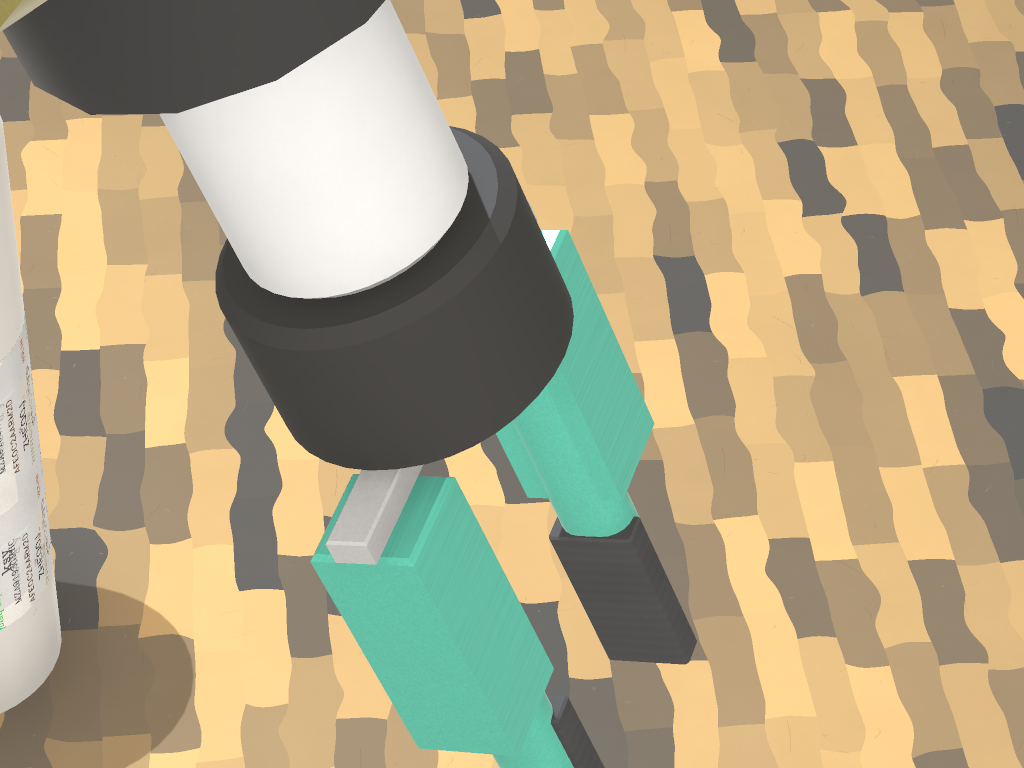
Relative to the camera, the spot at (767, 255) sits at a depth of 4.5ft.
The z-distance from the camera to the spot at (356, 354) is 1.7ft.
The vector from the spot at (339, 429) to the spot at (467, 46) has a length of 3.2ft.
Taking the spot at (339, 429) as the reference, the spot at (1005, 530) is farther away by 2.2ft.
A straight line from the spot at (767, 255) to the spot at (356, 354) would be 2.8ft long.
